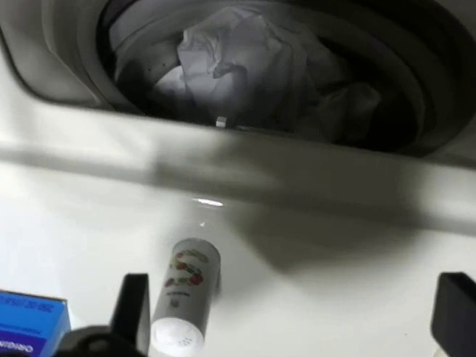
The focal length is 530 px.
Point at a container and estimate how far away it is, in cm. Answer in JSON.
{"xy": [186, 290], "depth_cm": 38.4}
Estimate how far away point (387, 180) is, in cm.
41.7
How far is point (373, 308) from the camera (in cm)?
45.2
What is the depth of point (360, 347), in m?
0.475
